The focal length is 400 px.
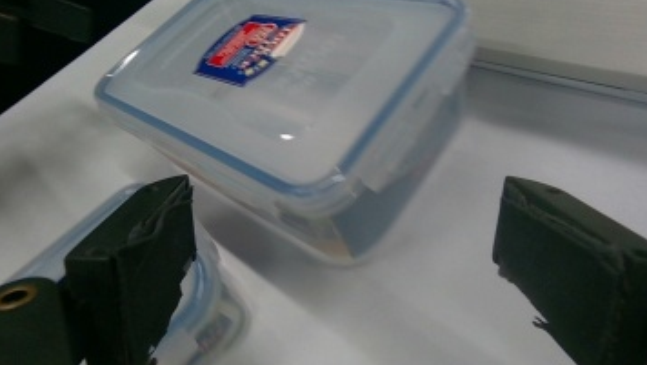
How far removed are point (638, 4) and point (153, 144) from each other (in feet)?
0.870

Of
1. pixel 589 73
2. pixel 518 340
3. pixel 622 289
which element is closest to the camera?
pixel 622 289

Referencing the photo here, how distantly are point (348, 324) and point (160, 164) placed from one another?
0.186 m

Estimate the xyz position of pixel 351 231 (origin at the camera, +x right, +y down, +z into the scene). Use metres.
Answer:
(0.012, 0.022, 0.177)

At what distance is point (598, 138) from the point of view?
18.9 centimetres

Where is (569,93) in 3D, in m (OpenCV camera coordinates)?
(0.129, -0.047, 0.209)

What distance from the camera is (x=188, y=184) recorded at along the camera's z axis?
0.297ft

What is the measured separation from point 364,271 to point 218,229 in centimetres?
9.1

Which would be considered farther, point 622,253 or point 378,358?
point 378,358

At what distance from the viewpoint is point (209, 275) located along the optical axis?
152mm

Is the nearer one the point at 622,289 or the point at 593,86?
the point at 622,289

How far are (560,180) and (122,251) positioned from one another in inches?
7.28

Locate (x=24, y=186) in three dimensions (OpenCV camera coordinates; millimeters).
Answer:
(-253, 3, 324)

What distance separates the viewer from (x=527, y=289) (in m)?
0.083

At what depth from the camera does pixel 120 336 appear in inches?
2.56

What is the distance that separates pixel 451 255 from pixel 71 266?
6.04 inches

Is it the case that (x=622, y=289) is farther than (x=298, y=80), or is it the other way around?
(x=298, y=80)

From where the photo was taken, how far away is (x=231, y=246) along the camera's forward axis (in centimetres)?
22.0

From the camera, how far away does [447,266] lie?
0.579 ft

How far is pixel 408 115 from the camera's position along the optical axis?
0.152 metres

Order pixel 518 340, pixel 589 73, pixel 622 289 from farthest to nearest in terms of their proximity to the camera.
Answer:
1. pixel 589 73
2. pixel 518 340
3. pixel 622 289

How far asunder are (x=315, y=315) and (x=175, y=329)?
0.065 meters

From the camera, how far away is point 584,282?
0.227 ft
